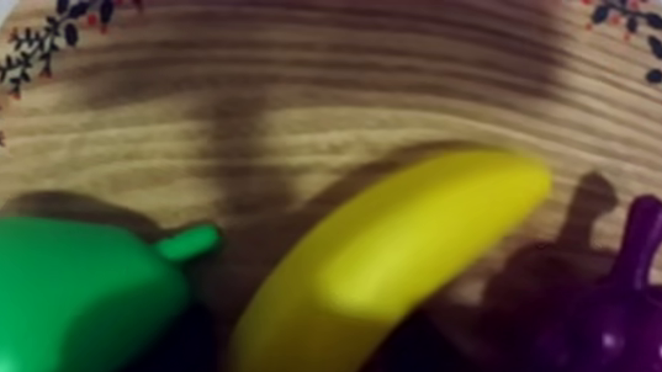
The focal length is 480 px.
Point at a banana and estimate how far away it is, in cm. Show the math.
Location: (402, 238)
Edges: (310, 232), (401, 319)
Size in pixels = √((401 − 310)² + (319 − 232)²) = 126 px
True size ≈ 2.9 cm
Distance from the camera = focal length × true size ÷ size in pixels = 480 × 2.9 ÷ 126 = 11.0 cm
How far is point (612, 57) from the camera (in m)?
0.119
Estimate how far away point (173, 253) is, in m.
0.123
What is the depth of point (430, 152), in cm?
13.1
